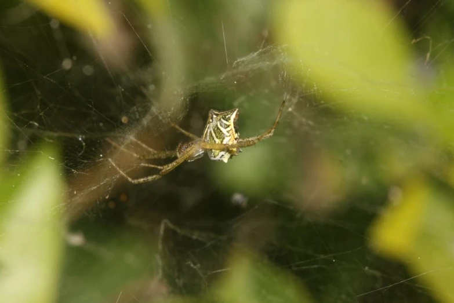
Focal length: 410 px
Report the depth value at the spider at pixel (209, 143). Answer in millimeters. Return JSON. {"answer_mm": 57}
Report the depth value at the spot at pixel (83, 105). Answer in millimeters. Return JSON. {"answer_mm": 59}
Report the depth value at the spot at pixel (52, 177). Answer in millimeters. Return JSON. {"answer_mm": 57}
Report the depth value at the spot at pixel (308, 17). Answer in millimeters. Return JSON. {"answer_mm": 63}
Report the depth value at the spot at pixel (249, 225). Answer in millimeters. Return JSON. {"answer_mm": 75}
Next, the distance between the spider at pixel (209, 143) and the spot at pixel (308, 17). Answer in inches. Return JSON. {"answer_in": 1.0}
